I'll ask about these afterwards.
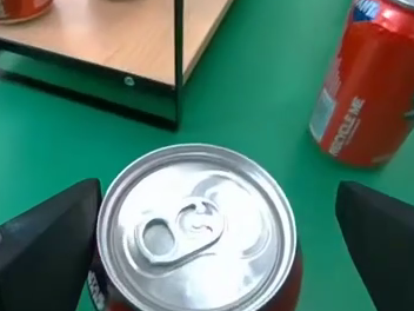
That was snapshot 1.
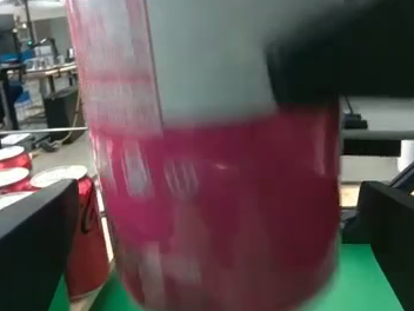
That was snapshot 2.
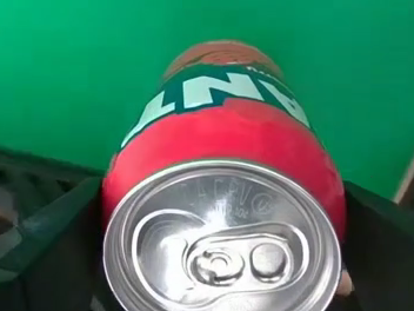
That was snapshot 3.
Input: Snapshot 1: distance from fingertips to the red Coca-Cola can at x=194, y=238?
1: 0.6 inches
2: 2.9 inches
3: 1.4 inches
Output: 1
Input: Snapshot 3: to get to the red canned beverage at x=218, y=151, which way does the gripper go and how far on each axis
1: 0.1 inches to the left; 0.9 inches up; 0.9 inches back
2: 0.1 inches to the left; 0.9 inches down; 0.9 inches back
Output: 1
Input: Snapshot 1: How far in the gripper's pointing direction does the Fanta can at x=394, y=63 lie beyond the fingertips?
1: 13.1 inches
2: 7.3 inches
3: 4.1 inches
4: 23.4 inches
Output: 3
